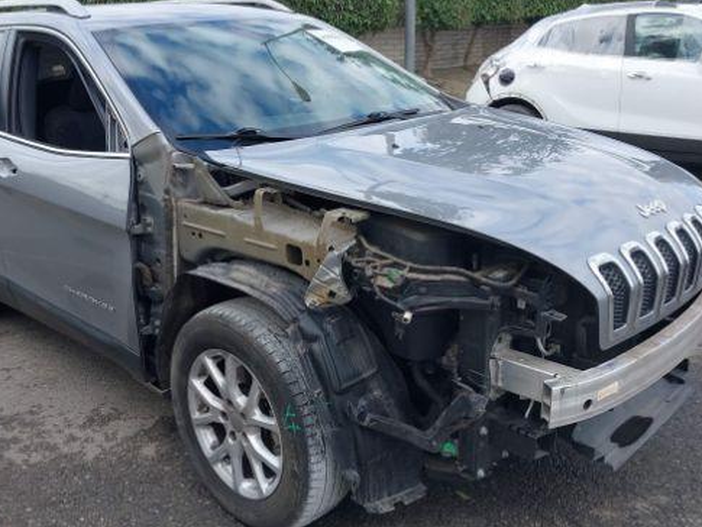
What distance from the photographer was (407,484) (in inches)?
109

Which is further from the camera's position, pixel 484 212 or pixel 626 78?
pixel 626 78

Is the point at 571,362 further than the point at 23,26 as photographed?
No

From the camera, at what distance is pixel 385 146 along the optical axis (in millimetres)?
3201

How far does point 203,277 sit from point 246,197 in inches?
13.1

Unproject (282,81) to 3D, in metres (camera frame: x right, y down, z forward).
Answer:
(-0.30, -0.81, 3.75)

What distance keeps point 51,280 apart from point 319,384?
173cm

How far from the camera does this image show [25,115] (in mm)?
3963

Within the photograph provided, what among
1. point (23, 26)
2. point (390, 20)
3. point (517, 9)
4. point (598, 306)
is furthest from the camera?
point (517, 9)

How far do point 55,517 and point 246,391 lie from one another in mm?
894

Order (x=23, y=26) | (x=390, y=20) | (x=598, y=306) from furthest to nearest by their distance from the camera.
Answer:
(x=390, y=20), (x=23, y=26), (x=598, y=306)

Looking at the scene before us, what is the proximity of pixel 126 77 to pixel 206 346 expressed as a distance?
1228 mm

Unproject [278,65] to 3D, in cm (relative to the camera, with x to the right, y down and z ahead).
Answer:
(-33, -90, 384)

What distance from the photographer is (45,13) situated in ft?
12.6

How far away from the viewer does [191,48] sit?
3.69m

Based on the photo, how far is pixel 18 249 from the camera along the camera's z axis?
156 inches

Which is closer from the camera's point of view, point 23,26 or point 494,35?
point 23,26

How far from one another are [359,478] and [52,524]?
1.23 m

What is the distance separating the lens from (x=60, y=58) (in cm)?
380

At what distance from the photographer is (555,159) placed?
3.16 metres

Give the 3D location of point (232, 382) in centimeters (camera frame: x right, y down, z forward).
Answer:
(-42, 42, 295)

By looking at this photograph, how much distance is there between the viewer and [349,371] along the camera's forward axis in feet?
8.78

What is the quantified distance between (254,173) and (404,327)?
2.59ft
